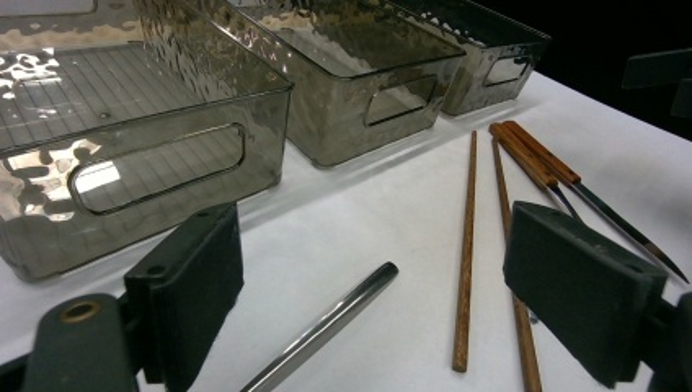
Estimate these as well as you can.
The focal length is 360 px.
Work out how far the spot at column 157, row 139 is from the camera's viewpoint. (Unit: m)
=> 0.165 m
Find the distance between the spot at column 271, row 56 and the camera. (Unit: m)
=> 0.260 m
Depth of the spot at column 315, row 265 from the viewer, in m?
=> 0.209 m
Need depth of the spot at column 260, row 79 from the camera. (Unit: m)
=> 0.227 m
